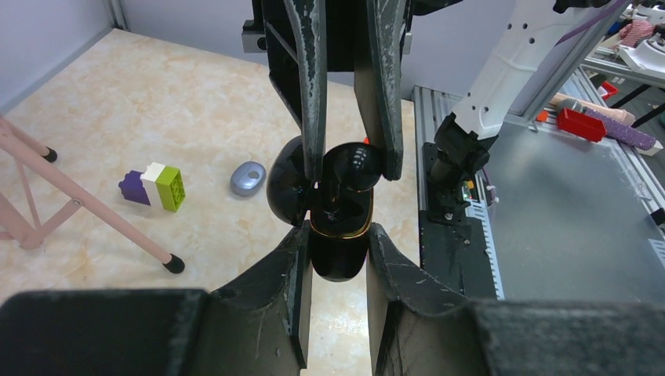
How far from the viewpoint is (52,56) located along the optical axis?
2.136ft

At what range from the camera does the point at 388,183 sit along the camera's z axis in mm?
621

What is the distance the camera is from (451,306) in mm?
66

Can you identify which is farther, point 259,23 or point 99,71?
point 99,71

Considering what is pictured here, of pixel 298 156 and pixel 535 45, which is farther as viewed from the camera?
pixel 535 45

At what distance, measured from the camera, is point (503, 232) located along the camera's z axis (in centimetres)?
59.6

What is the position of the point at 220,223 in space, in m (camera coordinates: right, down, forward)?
(-0.173, 0.053, 0.501)

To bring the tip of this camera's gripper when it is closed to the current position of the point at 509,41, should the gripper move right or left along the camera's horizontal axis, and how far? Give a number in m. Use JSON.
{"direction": "right", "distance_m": 0.217}

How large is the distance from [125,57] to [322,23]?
776 millimetres

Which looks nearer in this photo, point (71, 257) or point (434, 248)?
point (71, 257)

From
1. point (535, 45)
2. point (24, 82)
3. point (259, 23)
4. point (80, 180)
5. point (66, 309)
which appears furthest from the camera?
point (24, 82)

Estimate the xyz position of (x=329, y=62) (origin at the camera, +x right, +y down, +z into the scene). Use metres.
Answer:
(-0.004, -0.058, 0.157)

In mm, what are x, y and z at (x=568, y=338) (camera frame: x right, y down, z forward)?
(21, 14, 31)

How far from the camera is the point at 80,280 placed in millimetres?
413

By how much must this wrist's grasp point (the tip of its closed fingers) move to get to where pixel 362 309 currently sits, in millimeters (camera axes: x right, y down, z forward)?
(34, 146, 313)

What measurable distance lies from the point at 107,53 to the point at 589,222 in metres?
1.03

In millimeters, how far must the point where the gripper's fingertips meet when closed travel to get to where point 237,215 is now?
398

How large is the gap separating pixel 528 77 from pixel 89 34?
2.840 feet

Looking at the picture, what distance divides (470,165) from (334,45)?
1.456 feet

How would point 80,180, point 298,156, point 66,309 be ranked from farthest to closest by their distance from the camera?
point 80,180, point 298,156, point 66,309

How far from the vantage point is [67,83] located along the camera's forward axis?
2.036ft

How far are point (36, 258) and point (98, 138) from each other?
22.0 cm

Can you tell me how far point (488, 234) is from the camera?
23.00 inches

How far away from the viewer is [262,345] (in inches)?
2.12

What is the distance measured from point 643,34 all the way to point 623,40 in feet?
0.27

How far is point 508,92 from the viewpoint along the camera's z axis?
456mm

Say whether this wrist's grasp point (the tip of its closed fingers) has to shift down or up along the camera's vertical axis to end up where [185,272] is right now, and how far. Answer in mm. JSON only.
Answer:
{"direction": "down", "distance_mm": 93}
